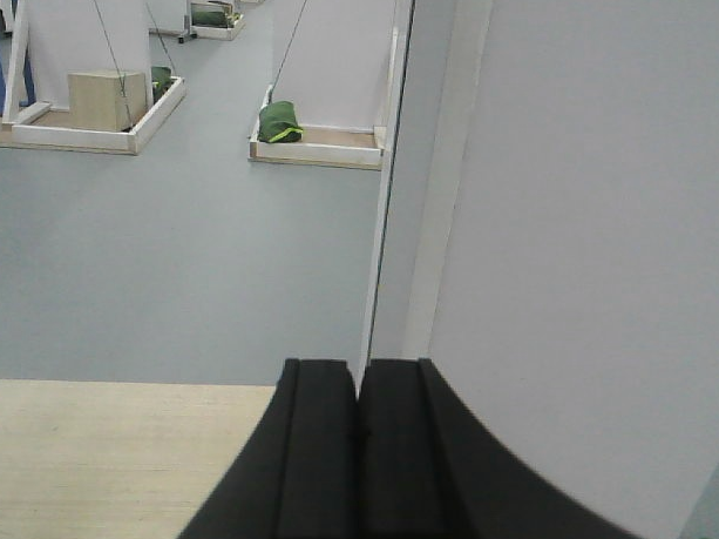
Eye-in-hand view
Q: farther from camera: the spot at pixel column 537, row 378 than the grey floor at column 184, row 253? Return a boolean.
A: False
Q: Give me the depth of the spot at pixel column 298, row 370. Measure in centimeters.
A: Roughly 11.1cm
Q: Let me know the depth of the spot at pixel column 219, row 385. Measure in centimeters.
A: Roughly 138.1cm
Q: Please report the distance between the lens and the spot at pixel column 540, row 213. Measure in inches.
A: Roughly 21.1in
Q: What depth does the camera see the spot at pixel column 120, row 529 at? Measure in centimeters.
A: Roughly 105.1cm
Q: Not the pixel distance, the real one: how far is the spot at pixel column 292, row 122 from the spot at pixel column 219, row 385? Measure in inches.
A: Roughly 65.4in
